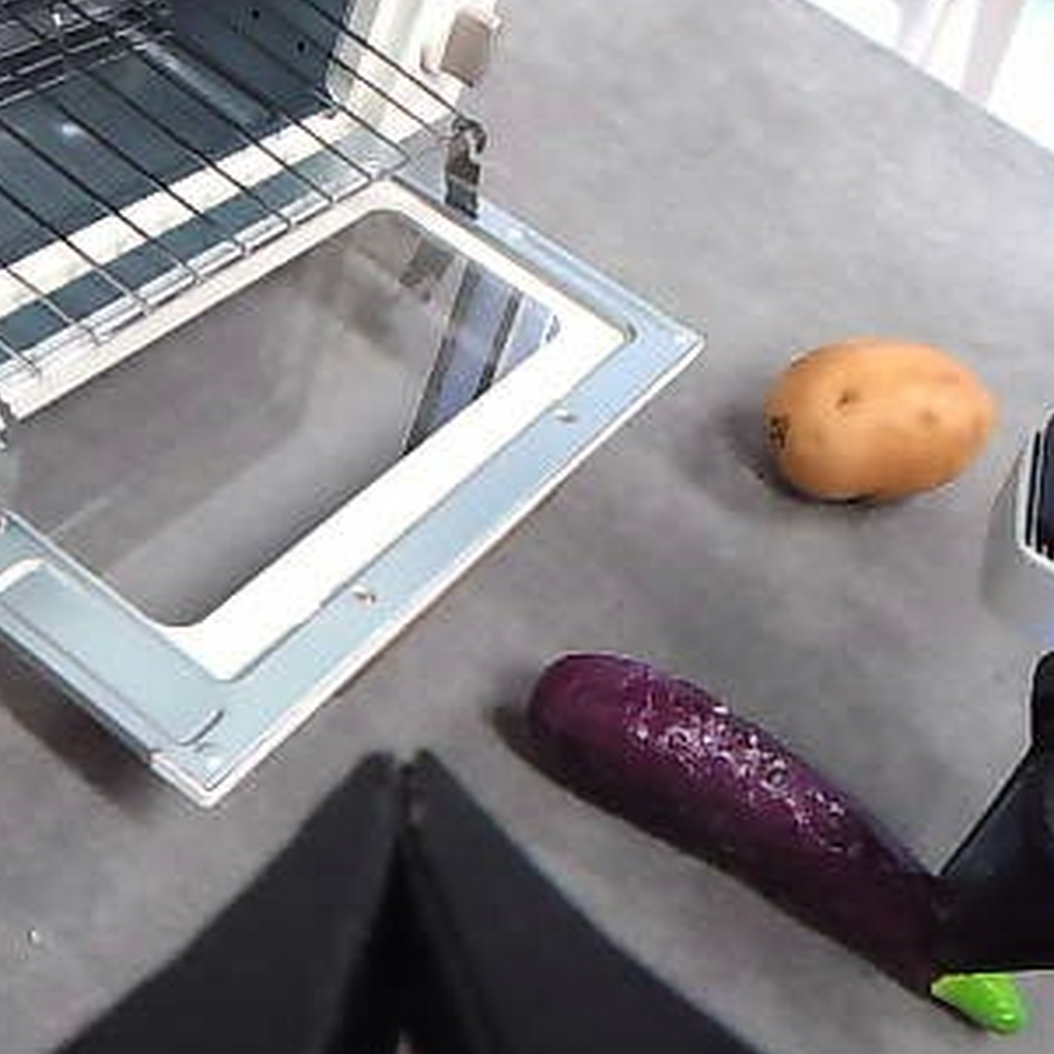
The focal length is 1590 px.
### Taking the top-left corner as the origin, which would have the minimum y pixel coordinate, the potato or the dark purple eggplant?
the potato

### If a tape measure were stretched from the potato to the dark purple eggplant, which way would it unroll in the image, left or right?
left

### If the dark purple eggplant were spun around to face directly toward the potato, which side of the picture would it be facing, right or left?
right

